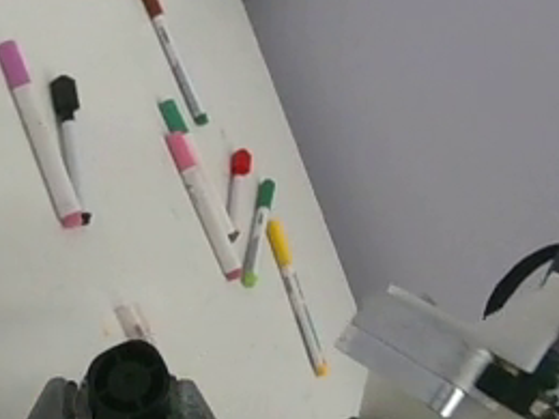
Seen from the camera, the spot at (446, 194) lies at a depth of 0.879 m.
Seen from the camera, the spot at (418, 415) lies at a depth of 0.283 m.
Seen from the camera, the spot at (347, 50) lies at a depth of 0.934 m.
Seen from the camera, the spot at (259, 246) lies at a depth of 0.701 m.
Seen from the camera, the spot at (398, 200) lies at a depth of 0.897 m.
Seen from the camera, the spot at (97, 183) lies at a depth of 0.548 m.
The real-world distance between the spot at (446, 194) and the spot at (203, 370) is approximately 0.399 m.
